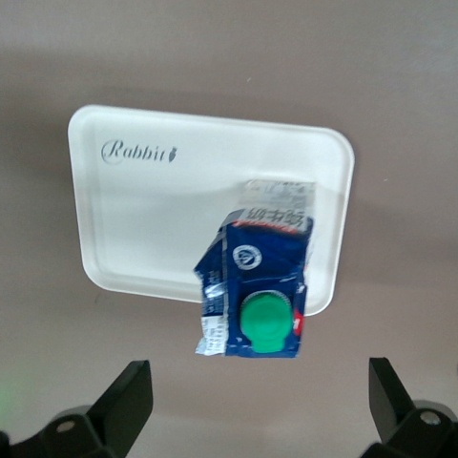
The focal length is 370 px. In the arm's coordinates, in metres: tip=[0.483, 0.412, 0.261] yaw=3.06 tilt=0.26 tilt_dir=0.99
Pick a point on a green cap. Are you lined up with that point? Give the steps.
Green cap: at (266, 314)
Going straight down, the gripper lands at: (278, 296)
Error right in the image ≈ -0.006 m
Error up in the image ≈ -0.011 m
Image right, in the arm's axes = (cos(yaw), sin(yaw)) = (cos(3.06), sin(3.06)) = (-0.997, 0.082)
Image up, in the arm's axes = (-sin(yaw), cos(yaw)) = (-0.082, -0.997)
Move = error right × image right + error up × image up = -0.006 × (-0.997, 0.082) + (-0.011) × (-0.082, -0.997) = (0.007, 0.010) m
Target = tip + move = (0.483, 0.412) + (0.007, 0.010) = (0.490, 0.422) m
Distance to move = √(0.007² + 0.010²) = 0.012 m
Lined up (within 0.02 m)? 0.012 < 0.02, so yes
